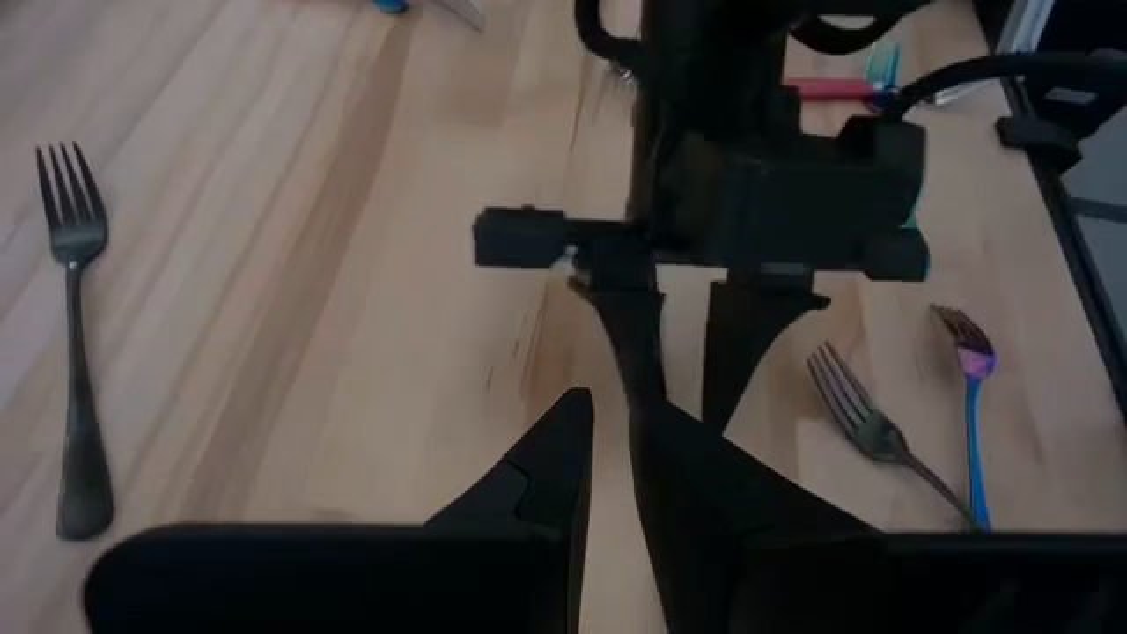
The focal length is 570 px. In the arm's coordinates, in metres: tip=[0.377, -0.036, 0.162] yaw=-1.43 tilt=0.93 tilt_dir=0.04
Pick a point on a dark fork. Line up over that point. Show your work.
Dark fork: pixel (73, 199)
Where the gripper would land: (544, 572)
Error right in the picture ≈ -0.258 m
Error up in the picture ≈ 0.176 m
Picture right, in the arm's axes = (cos(yaw), sin(yaw)) = (cos(-1.43), sin(-1.43)) = (0.140, -0.990)
Picture up, in the arm's axes = (-sin(yaw), cos(yaw)) = (0.990, 0.140)
Move = error right × picture right + error up × picture up = -0.258 × (0.140, -0.990) + 0.176 × (0.990, 0.140) = (0.138, 0.280) m
New position = tip + move = (0.377, -0.036) + (0.138, 0.280) = (0.515, 0.244) m
Distance to move = √(0.138² + 0.280²) = 0.312 m
Already lined up (within 0.02 m)? 0.312 ≥ 0.02, so no
